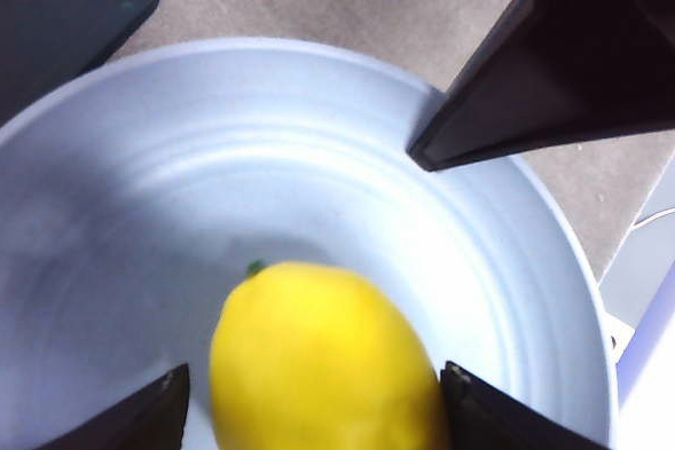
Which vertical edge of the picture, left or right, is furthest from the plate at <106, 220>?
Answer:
right
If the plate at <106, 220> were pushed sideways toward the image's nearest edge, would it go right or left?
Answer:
left
